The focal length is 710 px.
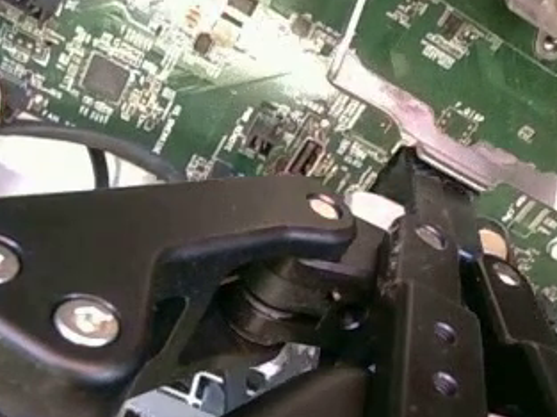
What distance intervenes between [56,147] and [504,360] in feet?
0.574

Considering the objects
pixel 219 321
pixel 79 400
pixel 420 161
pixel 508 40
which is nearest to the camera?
pixel 79 400

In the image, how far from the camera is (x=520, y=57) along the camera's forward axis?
189 millimetres

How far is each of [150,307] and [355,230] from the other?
0.046 meters

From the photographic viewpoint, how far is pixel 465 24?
0.186 meters

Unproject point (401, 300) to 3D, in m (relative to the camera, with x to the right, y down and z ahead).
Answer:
(0.017, 0.013, 0.095)

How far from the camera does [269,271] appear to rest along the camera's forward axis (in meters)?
0.109

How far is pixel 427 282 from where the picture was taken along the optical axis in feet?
0.353

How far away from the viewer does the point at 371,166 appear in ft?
0.698

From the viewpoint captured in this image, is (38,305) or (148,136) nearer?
(38,305)

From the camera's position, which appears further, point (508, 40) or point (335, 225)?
point (508, 40)

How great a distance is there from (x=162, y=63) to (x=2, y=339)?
0.475 feet

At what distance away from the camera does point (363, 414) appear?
7.9 centimetres

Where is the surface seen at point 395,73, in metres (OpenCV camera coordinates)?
(0.033, -0.038, 0.196)

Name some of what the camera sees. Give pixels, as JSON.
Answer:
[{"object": "cpu cover", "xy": [467, 143]}]

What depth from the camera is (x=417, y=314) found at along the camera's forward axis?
0.301 feet

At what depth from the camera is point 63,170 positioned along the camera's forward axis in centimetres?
24.0

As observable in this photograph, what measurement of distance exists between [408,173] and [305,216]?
4.8cm
